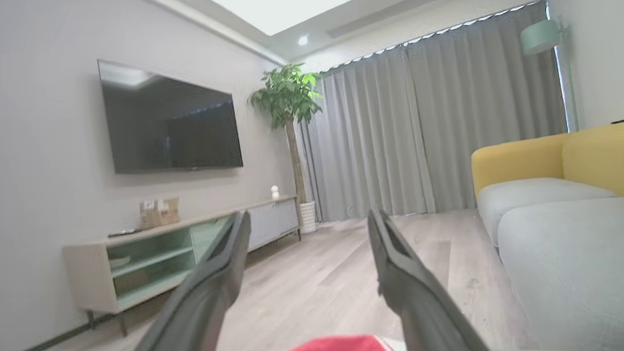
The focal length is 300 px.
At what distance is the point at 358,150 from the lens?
12.910 ft

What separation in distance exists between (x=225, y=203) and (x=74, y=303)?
1.357 m

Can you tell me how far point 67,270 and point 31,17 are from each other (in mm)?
1444

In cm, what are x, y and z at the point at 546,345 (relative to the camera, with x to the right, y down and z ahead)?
(53.8, 38.9, 64.1)

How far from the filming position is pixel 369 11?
3.374 meters

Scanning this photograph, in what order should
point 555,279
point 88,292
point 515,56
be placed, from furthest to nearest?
point 515,56
point 88,292
point 555,279

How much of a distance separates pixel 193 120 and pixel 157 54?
1.862 ft

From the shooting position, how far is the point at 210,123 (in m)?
2.590

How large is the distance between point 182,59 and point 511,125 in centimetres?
334.2

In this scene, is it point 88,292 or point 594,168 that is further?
point 594,168

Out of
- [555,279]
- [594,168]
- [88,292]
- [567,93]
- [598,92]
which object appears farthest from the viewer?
[567,93]

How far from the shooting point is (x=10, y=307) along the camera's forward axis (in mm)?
1336

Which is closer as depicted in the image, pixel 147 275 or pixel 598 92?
pixel 147 275

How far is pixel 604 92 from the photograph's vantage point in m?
2.169

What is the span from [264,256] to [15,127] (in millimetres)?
1930

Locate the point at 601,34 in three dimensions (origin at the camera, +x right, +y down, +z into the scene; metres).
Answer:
(2.065, -1.007, 2.098)

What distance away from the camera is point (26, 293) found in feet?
4.609

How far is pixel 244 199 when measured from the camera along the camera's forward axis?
297.1 centimetres

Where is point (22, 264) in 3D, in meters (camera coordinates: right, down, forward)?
(-1.490, 0.452, 1.413)

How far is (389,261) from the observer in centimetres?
8.4

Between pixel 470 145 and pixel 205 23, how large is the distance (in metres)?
3.041

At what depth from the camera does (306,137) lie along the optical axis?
4.246 meters
